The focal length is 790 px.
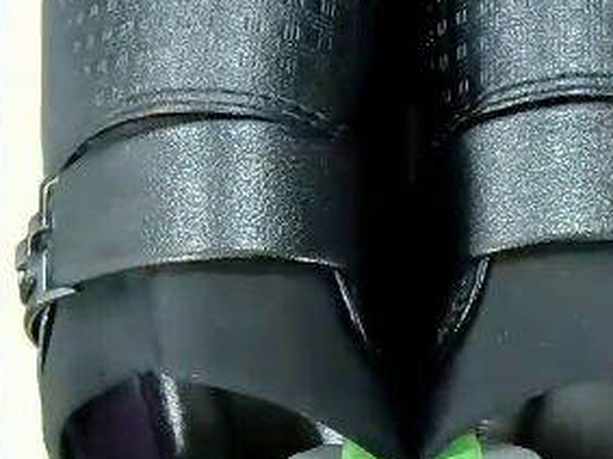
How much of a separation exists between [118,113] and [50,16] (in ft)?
0.091

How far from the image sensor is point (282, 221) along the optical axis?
111mm

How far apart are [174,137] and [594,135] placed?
0.060m

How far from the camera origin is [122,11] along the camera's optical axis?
0.390 ft

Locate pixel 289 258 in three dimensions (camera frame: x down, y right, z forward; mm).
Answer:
(4, -3, 111)

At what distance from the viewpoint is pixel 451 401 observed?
110 millimetres

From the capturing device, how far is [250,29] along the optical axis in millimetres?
115

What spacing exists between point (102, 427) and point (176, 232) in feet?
0.153

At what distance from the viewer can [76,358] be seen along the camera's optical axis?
0.119 metres

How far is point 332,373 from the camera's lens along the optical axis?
11.3 centimetres

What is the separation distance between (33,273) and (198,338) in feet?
0.112

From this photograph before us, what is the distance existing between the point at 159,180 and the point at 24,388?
255 millimetres

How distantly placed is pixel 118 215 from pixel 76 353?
0.023 meters

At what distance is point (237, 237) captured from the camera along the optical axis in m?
0.110

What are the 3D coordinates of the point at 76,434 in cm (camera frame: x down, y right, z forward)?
(3.6, -4.1, 13.1)

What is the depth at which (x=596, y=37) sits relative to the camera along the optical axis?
0.106 m

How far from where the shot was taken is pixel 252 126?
113 millimetres

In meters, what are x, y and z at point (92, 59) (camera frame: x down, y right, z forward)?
(-0.027, -0.035, 0.122)

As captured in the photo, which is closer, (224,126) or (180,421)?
(224,126)
